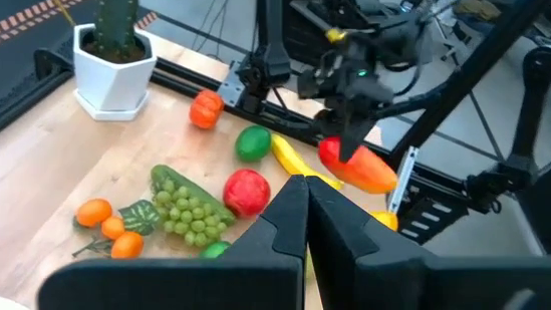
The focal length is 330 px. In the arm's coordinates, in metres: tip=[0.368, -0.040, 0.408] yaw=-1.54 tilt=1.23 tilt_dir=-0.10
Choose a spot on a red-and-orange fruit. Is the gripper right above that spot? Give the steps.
Red-and-orange fruit: at (358, 166)
Where the gripper would land: below the picture
Error right in the picture ≈ 0.186 m
Error up in the picture ≈ 0.241 m
Picture right, in the arm's axes = (cos(yaw), sin(yaw)) = (cos(-1.54), sin(-1.54)) = (0.031, -1.000)
Picture up, in the arm's axes = (-sin(yaw), cos(yaw)) = (1.000, 0.031)
Move = error right × picture right + error up × picture up = 0.186 × (0.031, -1.000) + 0.241 × (1.000, 0.031) = (0.247, -0.179) m
New position = tip + move = (0.368, -0.040) + (0.247, -0.179) = (0.615, -0.219) m
Length of the move = √(0.247² + (-0.179)²) = 0.305 m
Lined up (within 0.02 m)? 0.305 ≥ 0.02, so no
